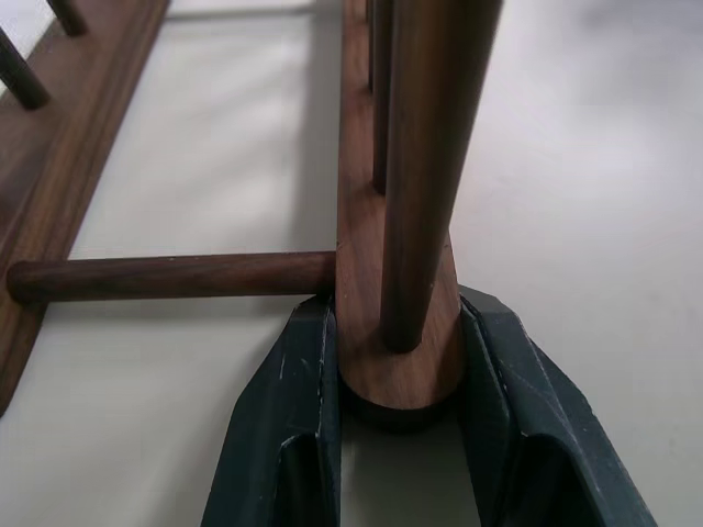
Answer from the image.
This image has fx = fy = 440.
Prompt: So how far is the spot at column 348, row 428 from the peg at column 428, row 165? Use a full sentence.
Response: The peg at column 428, row 165 lies at a distance from the spot at column 348, row 428 of about 63 millimetres.

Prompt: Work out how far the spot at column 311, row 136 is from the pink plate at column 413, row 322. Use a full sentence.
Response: I don't see the pink plate anywhere in the frame.

